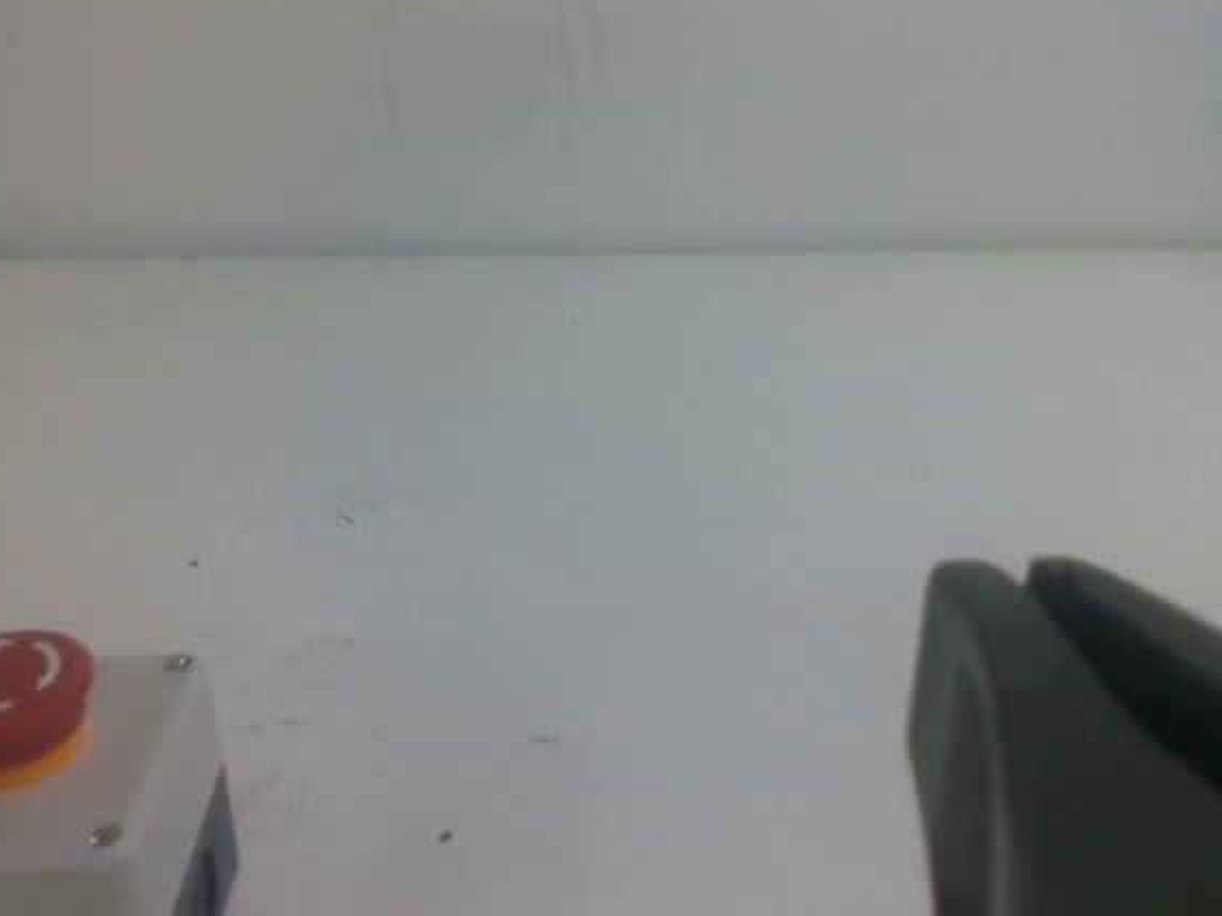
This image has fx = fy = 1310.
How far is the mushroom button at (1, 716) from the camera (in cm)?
30.4
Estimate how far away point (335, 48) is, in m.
0.710
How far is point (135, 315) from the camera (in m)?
0.730
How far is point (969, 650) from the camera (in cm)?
9.2
